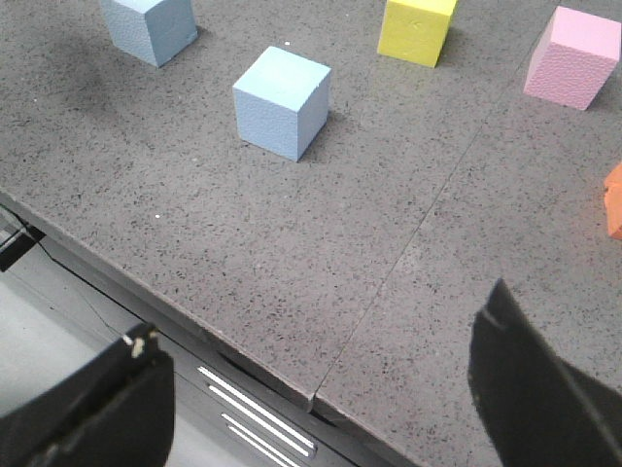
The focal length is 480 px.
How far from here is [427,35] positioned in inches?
18.31

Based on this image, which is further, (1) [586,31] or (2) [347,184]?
(1) [586,31]

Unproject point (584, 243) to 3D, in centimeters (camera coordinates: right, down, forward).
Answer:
(21.7, 1.7, 37.9)

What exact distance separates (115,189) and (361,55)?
0.278 meters

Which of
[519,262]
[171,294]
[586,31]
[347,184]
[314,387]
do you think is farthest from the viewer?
[586,31]

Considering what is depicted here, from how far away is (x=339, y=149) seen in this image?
425 mm

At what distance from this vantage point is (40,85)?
455 mm

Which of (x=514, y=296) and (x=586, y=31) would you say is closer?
(x=514, y=296)

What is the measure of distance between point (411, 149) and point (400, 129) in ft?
0.080

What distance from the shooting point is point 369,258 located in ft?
1.195

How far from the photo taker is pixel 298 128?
1.254ft

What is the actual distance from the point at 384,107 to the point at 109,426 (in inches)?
16.23

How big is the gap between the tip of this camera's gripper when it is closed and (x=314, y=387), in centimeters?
20.7

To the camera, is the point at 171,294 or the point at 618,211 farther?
the point at 618,211

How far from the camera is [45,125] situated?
42.7 centimetres

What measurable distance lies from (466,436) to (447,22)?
0.353 m

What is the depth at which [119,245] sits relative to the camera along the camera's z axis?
1.186ft

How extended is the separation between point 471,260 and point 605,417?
30.6 cm

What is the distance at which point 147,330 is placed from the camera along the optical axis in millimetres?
106

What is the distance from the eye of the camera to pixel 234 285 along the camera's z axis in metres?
0.347

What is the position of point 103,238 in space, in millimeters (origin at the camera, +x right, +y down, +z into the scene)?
(-155, 13, 365)

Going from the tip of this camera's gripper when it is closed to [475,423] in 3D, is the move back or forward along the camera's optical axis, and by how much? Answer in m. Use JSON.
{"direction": "forward", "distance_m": 0.185}

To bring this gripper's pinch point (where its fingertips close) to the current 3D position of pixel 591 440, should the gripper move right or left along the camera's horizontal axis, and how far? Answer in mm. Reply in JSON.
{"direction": "right", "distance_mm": 37}

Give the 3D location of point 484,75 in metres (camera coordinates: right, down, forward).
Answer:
(0.179, -0.148, 0.488)

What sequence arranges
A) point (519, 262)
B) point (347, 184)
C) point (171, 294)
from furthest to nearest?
point (347, 184) > point (519, 262) > point (171, 294)

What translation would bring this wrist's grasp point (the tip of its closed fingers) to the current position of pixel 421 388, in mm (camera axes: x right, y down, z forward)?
(70, 76, 195)

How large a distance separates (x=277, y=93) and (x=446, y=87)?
0.192 m
